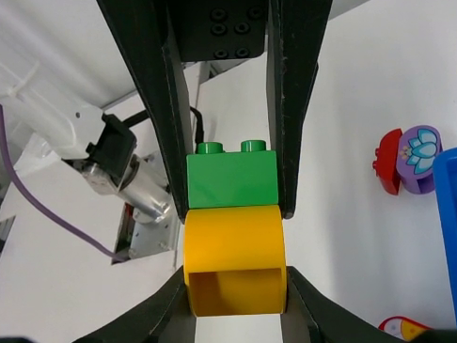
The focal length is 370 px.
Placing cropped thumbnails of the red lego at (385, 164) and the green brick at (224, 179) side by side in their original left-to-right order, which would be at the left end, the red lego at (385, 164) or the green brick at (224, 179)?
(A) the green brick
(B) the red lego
A
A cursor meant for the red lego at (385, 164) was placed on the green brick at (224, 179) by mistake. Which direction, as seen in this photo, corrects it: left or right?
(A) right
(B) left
A
